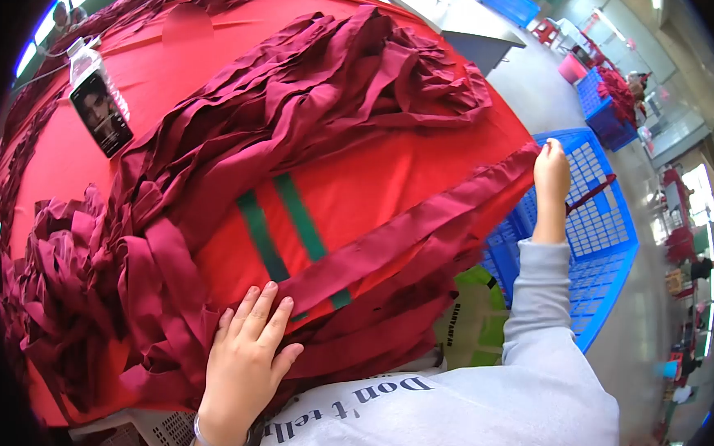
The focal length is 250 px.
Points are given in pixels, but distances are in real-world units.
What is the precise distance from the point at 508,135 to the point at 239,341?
537mm

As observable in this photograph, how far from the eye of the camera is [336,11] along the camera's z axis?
0.458m

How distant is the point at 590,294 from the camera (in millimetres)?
745

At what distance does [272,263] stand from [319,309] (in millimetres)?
74

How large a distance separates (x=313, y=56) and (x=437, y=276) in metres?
0.421

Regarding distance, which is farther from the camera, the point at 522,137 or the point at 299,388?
the point at 522,137

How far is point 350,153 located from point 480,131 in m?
0.239

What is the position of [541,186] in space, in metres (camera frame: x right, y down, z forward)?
(0.268, -0.054, 0.291)

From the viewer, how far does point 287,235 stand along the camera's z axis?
285 mm

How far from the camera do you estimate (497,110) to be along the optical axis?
16.45 inches

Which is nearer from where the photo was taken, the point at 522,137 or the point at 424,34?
the point at 522,137

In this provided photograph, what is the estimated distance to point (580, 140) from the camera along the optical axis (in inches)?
37.62

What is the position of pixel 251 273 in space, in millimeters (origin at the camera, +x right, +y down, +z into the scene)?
(-121, 57, 265)

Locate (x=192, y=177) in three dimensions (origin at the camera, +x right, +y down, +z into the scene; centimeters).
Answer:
(-19.3, -5.4, 24.5)

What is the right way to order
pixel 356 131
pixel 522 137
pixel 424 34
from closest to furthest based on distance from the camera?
pixel 356 131
pixel 522 137
pixel 424 34

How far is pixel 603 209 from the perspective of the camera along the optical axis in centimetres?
94.5

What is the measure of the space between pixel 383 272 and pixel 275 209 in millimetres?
149

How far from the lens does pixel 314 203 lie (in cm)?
30.6

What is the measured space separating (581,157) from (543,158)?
1281 millimetres

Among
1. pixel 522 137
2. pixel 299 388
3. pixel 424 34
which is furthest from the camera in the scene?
pixel 424 34

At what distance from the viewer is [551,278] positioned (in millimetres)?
272

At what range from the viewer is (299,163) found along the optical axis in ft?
1.024
